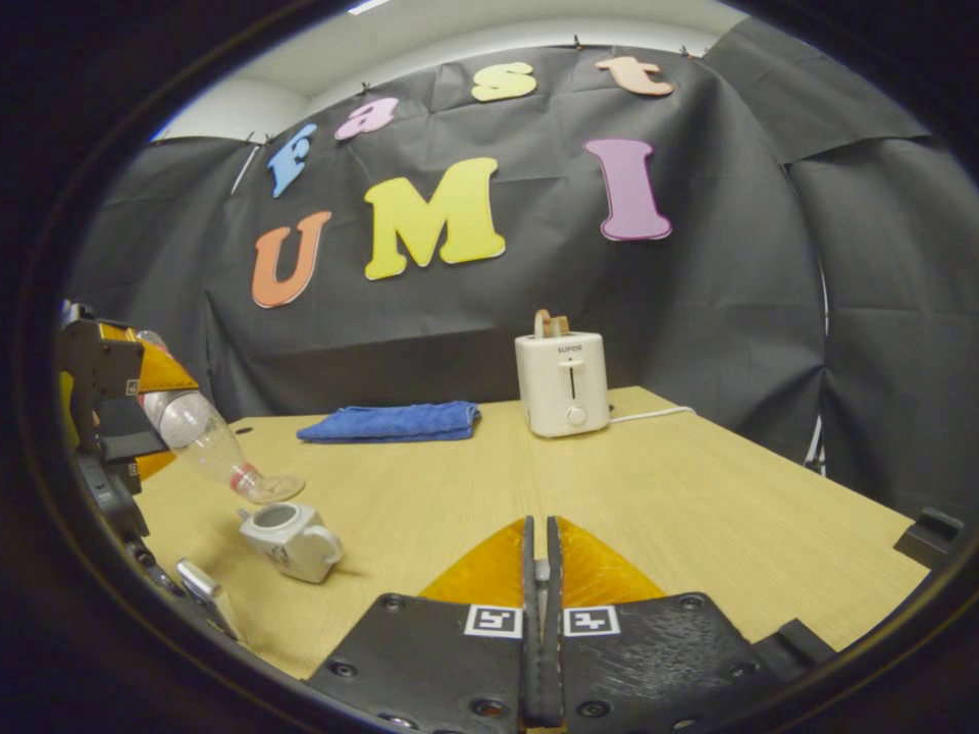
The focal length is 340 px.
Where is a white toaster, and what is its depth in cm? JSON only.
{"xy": [561, 360], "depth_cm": 48.8}
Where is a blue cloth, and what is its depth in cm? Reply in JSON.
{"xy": [439, 421], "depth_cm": 56.6}
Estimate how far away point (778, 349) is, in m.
0.64
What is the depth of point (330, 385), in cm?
80.4
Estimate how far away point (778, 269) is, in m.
0.59
